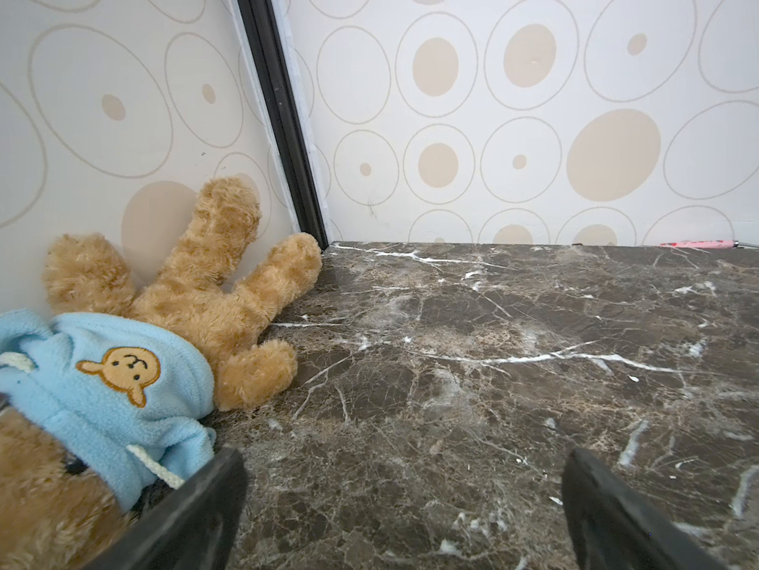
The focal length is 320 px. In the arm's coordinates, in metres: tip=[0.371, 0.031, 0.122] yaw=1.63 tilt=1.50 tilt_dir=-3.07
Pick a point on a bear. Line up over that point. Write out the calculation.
Bear: at (99, 375)
Going straight down, the gripper lands: below the picture
Offset right in the picture ≈ -0.174 m
Offset up in the picture ≈ 0.073 m
Picture right, in the arm's axes = (cos(yaw), sin(yaw)) = (cos(1.63), sin(1.63)) = (-0.059, 0.998)
Picture up, in the arm's axes = (-sin(yaw), cos(yaw)) = (-0.998, -0.059)
Move = offset right × picture right + offset up × picture up = -0.174 × (-0.059, 0.998) + 0.073 × (-0.998, -0.059) = (-0.063, -0.178) m
Target = tip + move = (0.371, 0.031) + (-0.063, -0.178) = (0.308, -0.147) m
Distance to move = √((-0.063)² + (-0.178)²) = 0.189 m
Lined up already (within 0.02 m)? 0.189 ≥ 0.02, so no
